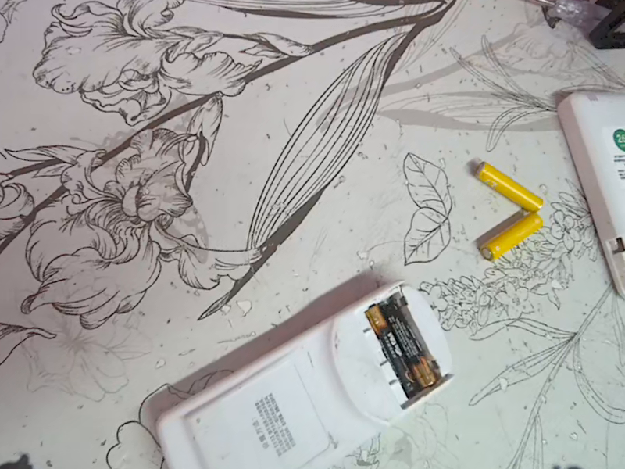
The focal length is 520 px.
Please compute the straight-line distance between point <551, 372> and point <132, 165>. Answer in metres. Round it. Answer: 0.26 metres
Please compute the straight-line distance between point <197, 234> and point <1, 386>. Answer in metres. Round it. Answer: 0.11 metres
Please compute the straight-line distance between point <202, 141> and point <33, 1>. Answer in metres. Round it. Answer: 0.12 metres
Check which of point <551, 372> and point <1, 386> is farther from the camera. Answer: point <551, 372>
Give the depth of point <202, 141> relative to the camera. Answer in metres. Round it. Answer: 0.29 metres
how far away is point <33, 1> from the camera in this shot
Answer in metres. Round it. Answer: 0.28 metres
